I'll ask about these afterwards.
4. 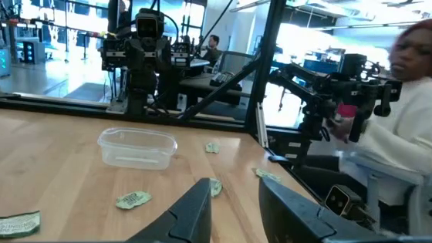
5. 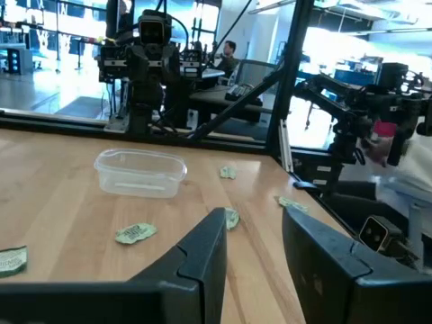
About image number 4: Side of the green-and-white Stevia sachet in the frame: left.
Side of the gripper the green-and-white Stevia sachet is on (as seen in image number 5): left
